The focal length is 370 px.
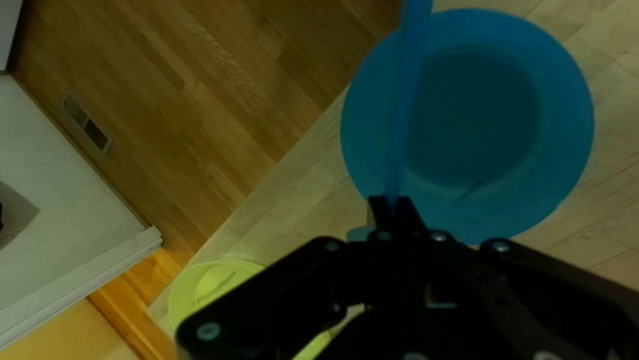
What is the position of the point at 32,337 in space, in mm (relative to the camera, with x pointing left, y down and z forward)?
(1557, 854, 2025)

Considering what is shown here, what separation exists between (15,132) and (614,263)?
216.8 centimetres

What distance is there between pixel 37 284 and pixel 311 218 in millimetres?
1578

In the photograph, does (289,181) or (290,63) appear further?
(290,63)

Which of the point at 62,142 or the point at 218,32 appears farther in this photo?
the point at 62,142

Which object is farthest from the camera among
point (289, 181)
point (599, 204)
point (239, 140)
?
point (239, 140)

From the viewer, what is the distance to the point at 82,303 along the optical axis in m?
2.270

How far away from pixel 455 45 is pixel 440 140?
0.183ft

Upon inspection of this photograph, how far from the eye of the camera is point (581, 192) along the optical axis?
211 millimetres

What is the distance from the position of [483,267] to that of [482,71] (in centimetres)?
14.5

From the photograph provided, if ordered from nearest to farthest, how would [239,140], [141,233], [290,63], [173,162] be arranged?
[290,63] < [239,140] < [173,162] < [141,233]

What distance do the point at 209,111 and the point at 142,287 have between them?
45.61 inches

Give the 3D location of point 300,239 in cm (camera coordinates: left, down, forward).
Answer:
(1.5, 4.9, 30.7)

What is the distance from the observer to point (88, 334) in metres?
2.199

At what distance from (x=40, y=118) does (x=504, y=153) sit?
2.196 meters

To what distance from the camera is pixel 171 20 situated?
53.70 inches

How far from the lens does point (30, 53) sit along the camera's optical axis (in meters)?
1.753

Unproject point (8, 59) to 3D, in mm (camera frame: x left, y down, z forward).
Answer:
(1521, -591, 1832)

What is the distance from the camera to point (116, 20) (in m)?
1.470

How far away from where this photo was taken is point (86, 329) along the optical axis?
86.81 inches

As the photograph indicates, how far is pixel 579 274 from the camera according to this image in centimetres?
10.7

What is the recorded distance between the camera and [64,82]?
172.4 centimetres

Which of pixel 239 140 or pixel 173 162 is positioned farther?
pixel 173 162
